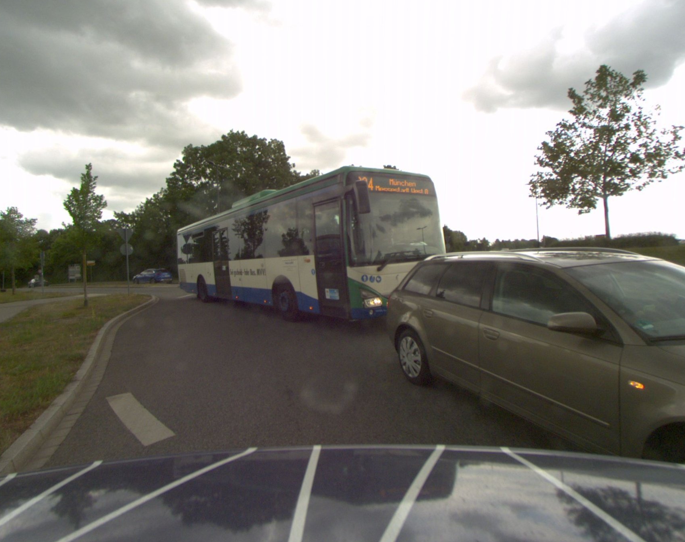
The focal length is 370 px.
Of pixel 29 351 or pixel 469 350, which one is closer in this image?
pixel 469 350

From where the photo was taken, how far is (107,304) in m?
14.7

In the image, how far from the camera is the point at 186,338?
7678mm

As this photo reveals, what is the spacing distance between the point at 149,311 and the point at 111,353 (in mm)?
5952

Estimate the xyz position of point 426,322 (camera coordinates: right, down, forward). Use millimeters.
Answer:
(822, 515, 3753)

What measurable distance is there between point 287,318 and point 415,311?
4.63 m

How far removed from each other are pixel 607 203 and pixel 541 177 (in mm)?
3114

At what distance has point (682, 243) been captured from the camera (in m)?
15.3

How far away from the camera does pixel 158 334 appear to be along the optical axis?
26.9 ft

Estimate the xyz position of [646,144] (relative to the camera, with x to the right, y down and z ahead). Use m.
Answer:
(12.23, -5.13, 15.65)

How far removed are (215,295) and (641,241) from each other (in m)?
15.8

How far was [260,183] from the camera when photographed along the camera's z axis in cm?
3675

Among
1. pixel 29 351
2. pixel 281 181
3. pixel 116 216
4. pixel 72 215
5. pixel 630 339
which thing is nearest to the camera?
pixel 630 339

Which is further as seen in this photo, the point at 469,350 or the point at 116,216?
the point at 116,216

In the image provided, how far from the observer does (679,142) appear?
14331mm

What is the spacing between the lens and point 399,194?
277 inches

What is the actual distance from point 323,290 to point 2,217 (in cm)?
2804

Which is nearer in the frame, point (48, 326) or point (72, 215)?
point (48, 326)

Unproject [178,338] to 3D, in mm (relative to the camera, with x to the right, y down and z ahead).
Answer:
(-3595, 1467, 7710)

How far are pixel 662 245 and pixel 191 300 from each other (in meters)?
18.7

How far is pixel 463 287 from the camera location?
11.7ft

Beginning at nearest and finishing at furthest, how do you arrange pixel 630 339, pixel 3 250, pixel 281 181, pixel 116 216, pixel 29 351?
pixel 630 339
pixel 29 351
pixel 3 250
pixel 281 181
pixel 116 216

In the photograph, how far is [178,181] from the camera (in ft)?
137
